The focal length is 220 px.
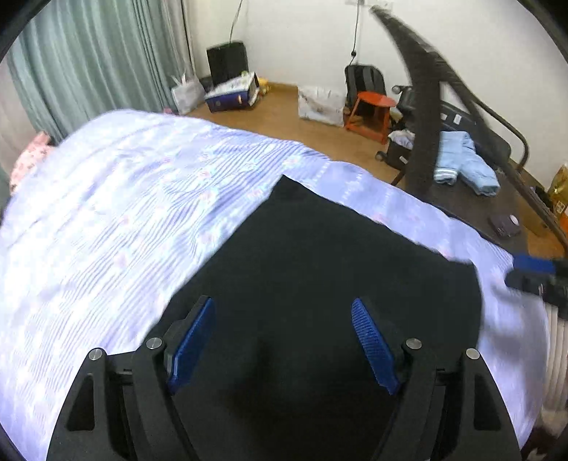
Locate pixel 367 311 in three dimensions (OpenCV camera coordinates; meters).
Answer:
(0.038, 0.037, 0.093)

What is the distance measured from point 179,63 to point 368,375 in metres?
2.380

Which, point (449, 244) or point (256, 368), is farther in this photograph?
point (449, 244)

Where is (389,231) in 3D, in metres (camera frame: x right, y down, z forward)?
(0.119, 0.001, 0.234)

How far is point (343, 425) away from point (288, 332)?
0.093 meters

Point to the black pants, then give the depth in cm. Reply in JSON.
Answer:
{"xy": [322, 270], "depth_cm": 19.9}

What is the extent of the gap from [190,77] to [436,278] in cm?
231.6

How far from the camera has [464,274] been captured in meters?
0.195

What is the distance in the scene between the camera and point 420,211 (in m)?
0.279

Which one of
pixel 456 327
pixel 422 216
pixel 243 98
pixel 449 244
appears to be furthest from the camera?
pixel 243 98

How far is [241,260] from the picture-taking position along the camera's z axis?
203mm

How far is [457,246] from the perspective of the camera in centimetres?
23.3

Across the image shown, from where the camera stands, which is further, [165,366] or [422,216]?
[422,216]

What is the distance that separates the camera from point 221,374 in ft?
0.484

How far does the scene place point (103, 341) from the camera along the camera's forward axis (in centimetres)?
15.7

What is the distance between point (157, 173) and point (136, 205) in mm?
73

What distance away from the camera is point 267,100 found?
166.7 centimetres

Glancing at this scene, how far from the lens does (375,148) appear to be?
1246 mm
